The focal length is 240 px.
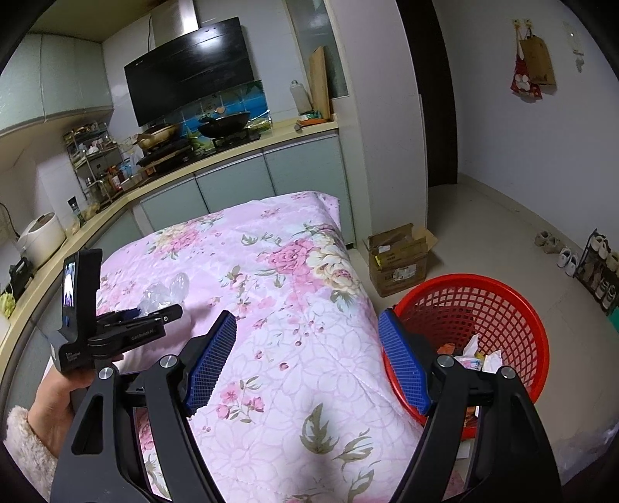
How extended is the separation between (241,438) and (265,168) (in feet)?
3.671

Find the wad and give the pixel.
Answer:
[166,290]

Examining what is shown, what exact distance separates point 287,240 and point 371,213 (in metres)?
0.740

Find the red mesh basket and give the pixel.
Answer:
[503, 310]

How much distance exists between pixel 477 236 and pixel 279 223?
1451 millimetres

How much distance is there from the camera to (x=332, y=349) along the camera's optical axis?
8.40 inches

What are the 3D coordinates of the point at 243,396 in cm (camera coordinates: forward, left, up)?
(18.7, 5.9, -13.2)

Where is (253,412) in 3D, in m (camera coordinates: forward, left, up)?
(0.173, 0.048, -0.139)

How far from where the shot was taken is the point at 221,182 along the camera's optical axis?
1.094 metres

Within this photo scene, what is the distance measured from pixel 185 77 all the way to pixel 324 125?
0.997m

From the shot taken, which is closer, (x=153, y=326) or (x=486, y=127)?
(x=153, y=326)

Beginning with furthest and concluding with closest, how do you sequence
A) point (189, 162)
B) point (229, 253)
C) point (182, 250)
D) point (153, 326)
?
1. point (189, 162)
2. point (182, 250)
3. point (229, 253)
4. point (153, 326)

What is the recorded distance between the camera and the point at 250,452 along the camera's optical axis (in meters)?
0.142

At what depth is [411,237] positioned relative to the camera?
1033 mm

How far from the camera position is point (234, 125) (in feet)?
3.765

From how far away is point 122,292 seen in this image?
384 mm

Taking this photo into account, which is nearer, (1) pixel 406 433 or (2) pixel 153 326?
(1) pixel 406 433

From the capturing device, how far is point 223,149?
1110mm

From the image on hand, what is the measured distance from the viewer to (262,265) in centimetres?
34.8
